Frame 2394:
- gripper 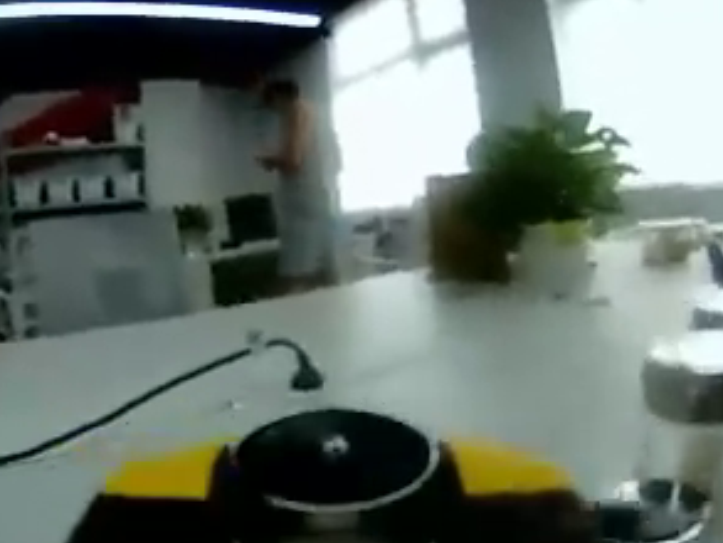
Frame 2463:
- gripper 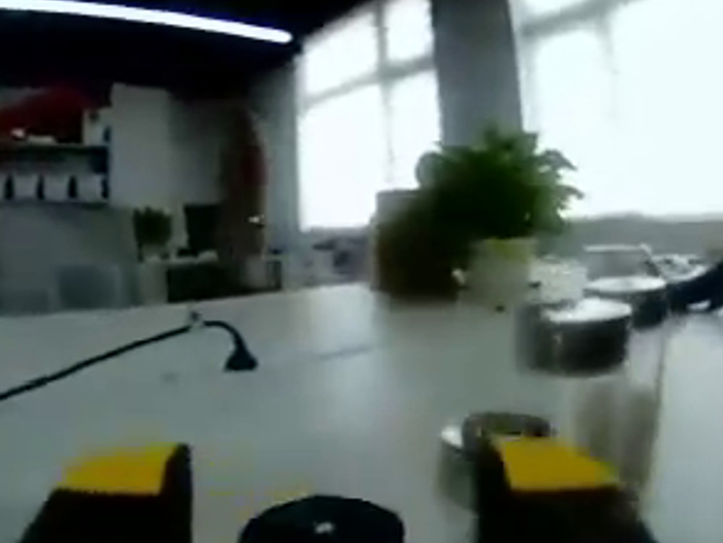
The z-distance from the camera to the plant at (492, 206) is 1.1 metres.
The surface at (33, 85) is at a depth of 4.5 metres.
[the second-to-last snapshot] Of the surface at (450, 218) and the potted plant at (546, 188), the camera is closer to the potted plant at (546, 188).
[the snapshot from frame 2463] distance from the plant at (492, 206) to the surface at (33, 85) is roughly 5.5 metres
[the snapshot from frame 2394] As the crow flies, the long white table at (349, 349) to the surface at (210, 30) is 5.1 metres.
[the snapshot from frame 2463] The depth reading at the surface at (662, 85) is 2.2 metres.
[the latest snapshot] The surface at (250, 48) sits 5.3 metres from the camera.
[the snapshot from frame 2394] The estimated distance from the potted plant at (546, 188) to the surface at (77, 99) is 5.3 metres.
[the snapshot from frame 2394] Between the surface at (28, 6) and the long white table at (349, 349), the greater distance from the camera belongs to the surface at (28, 6).
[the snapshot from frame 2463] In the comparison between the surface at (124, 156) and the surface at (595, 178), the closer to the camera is the surface at (595, 178).
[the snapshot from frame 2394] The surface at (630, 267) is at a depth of 1.1 metres.
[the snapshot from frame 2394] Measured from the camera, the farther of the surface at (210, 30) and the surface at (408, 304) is the surface at (210, 30).
